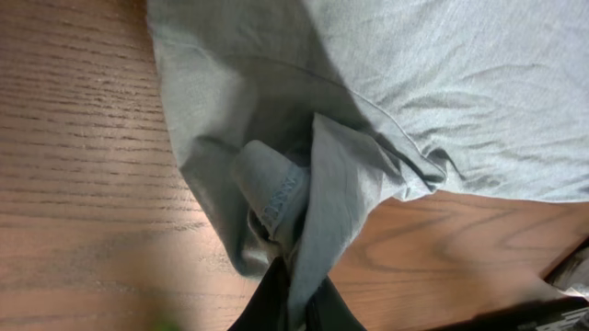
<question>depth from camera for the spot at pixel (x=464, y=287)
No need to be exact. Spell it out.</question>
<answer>Fourteen inches</answer>
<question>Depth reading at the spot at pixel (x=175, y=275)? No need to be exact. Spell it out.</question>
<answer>Eight inches</answer>
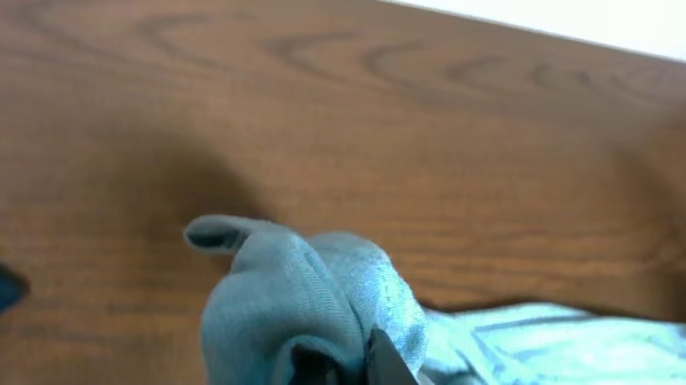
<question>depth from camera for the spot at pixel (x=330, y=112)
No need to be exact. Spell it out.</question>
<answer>Fifteen inches</answer>
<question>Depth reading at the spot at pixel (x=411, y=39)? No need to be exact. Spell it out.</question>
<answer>Nineteen inches</answer>
